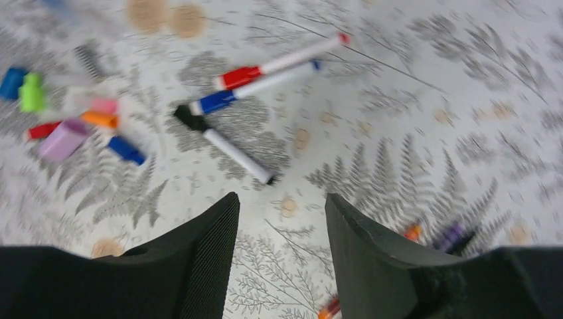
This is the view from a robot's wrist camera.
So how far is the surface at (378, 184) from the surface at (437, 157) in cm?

~4.9 cm

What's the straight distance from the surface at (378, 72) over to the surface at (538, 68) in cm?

~11.1 cm

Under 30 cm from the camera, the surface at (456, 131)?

yes

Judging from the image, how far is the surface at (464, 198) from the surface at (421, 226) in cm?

~3.9 cm

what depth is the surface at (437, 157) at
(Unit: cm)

~22.3 cm

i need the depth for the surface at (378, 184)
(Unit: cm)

~23.2 cm

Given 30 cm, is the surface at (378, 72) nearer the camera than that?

yes

